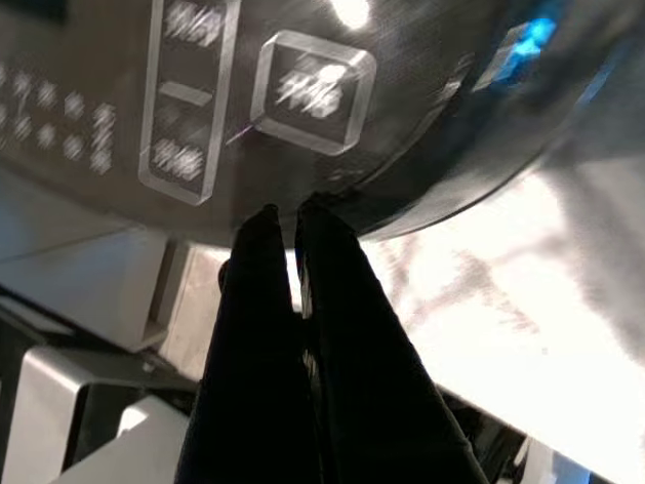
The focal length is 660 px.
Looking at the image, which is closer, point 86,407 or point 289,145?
point 289,145

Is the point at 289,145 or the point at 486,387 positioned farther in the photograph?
the point at 486,387

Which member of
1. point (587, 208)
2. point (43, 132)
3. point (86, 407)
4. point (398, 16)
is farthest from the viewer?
point (86, 407)

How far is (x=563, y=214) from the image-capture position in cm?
27.6

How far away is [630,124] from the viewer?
0.259 metres

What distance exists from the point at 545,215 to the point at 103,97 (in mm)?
194

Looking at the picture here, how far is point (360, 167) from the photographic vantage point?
12.3 cm

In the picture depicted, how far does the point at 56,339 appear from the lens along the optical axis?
1.502 feet

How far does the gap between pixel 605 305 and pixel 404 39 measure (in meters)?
0.201

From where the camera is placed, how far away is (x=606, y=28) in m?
0.125

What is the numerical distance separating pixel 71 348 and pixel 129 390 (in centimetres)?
5.7

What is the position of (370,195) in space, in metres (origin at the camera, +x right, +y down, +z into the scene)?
(0.009, -0.009, 0.126)

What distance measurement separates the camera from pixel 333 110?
12.0cm

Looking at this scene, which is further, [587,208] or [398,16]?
[587,208]

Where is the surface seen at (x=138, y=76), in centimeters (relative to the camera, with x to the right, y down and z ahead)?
(-3.8, -3.5, 13.6)

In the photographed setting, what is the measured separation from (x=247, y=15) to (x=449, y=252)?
0.199 m

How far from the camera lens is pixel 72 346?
457 mm

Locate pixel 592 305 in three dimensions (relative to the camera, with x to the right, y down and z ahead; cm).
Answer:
(10.7, 2.6, 27.9)

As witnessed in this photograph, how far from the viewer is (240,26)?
12.1 cm

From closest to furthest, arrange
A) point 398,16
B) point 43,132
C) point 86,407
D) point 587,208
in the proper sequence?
point 398,16
point 43,132
point 587,208
point 86,407

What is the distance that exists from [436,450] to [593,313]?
22.3 cm

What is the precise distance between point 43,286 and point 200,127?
1.097m

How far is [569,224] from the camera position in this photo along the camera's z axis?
0.276m
